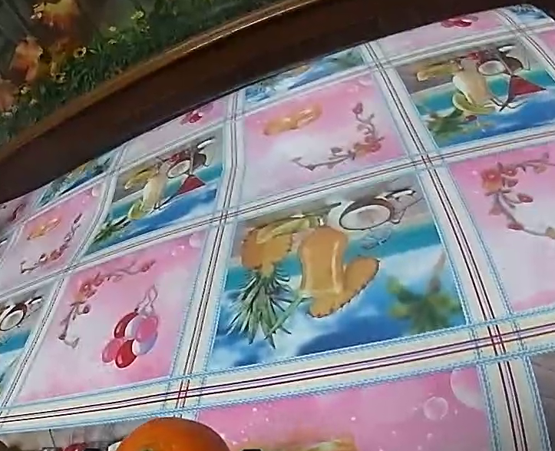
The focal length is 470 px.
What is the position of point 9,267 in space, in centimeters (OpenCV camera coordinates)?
(-27.6, 3.5, 43.4)

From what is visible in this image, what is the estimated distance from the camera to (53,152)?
123.4cm

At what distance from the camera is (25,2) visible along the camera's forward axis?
1.069m

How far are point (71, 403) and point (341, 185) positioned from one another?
21.3cm

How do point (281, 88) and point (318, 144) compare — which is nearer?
point (318, 144)

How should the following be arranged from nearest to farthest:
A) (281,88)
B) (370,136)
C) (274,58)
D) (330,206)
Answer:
(330,206)
(370,136)
(281,88)
(274,58)

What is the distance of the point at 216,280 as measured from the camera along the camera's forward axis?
0.273 m

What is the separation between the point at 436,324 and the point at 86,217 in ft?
1.184

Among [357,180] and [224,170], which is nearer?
[357,180]

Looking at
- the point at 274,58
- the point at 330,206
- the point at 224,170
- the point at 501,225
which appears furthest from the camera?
the point at 274,58

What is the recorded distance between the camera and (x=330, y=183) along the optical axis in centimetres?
31.5

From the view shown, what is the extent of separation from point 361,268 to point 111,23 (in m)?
1.187

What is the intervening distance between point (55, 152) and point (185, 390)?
1.210 meters

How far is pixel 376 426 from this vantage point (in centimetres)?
16.5

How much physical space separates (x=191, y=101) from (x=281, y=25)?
0.988 feet

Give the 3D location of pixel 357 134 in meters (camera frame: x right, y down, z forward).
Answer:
(0.062, -0.070, 0.353)

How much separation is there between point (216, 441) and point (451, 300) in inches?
5.34

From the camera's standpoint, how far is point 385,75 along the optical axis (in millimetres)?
390

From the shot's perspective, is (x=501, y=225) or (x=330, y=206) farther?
(x=330, y=206)

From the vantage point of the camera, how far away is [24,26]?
110.3 cm

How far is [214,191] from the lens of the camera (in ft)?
1.209

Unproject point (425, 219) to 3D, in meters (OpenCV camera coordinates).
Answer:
(0.081, -0.006, 0.252)

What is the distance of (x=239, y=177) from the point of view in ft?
1.219
